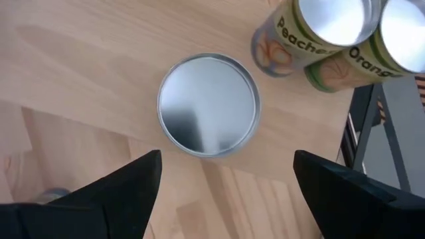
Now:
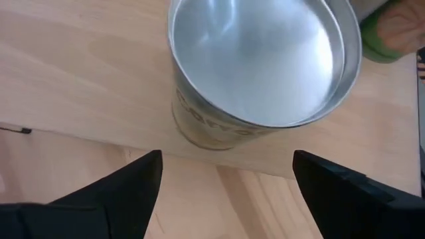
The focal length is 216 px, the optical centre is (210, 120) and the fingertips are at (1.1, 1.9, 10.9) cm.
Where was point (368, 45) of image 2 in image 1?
[315, 78]
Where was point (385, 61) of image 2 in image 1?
[325, 91]
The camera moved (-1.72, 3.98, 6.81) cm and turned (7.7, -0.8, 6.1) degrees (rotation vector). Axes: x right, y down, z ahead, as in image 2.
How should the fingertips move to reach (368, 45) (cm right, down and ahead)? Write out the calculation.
Match in image 1: (315, 78)
Lens distortion: small
With the camera's turn undone = (315, 78) rotated by (-7.7, 0.8, -6.1) degrees = (313, 96)
Disparity in x = 313 − 368 = -55 px
Pixels from centre = 313 − 210 = 103 px
Depth = (focal length × move right − pixels from centre × move ahead) / disparity = (216 × (-1.72) − 103 × 6.81) / (-55) = (-371.52 − 701.43) / (-55) = -1072.95 / (-55) = 19.5 cm
Right of the camera ≈ 14.5 cm
Down from the camera ≈ -6.9 cm
Offset = (right, down, depth) − fingertips = (14.5, -6.9, 19.5) − (1.1, 1.9, 10.9) = (13.4, -8.8, 8.6) cm
Between the fingers? no
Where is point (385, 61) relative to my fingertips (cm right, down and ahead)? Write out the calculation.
Match in image 1: (325, 91)
Lens distortion: small
With the camera's turn undone = (325, 91) rotated by (-7.7, 0.8, -6.1) degrees = (325, 108)
Disparity in x = 325 − 385 = -60 px
Pixels from centre = 325 − 210 = 115 px
Depth = (focal length × move right − pixels from centre × move ahead) / disparity = (216 × (-1.72) − 115 × 6.81) / (-60) = (-371.52 − 783.15) / (-60) = -1154.67 / (-60) = 19.2 cm
Right of the camera ≈ 15.7 cm
Down from the camera ≈ -5.4 cm
Offset = (right, down, depth) − fingertips = (15.7, -5.4, 19.2) − (1.1, 1.9, 10.9) = (14.6, -7.3, 8.3) cm
Between the fingers? no
